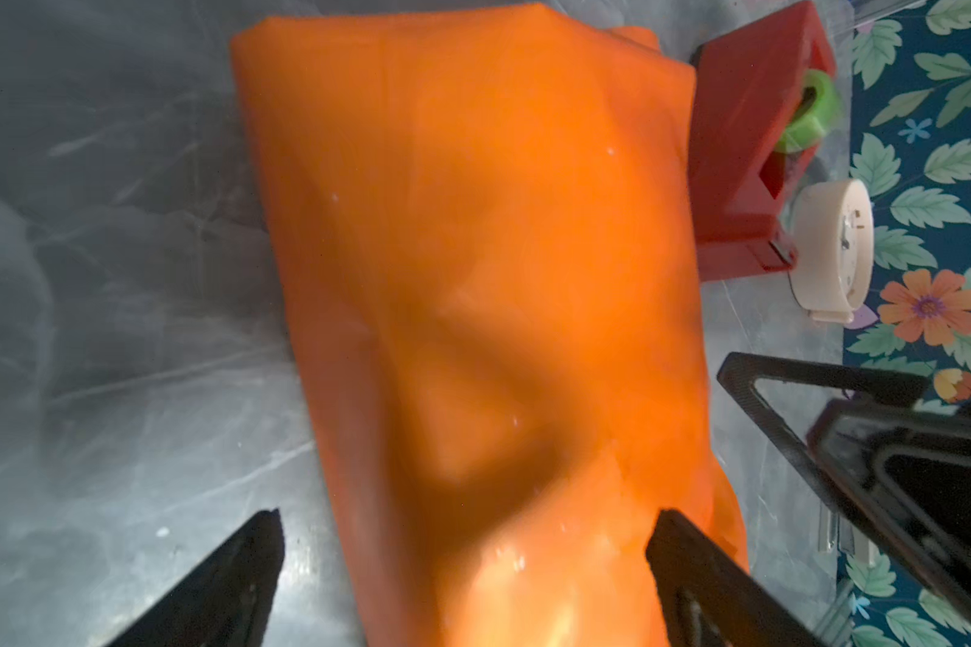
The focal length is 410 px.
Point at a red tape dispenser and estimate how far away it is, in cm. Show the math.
Position in the image: (745, 141)
Edge pixels: (759, 274), (768, 15)
Size in the image = √((768 - 759)² + (274 - 15)²) = 259 px
Actual size ≈ 15.2 cm
Distance from the camera = focal length · actual size / size in the image = 410 · 15.2 / 259 = 24.1 cm
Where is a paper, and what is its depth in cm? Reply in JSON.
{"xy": [480, 249], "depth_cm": 9.4}
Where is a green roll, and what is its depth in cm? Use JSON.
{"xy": [809, 109], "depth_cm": 23.4}
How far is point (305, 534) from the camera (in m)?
0.151
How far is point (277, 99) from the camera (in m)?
0.087
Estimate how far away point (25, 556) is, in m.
0.109
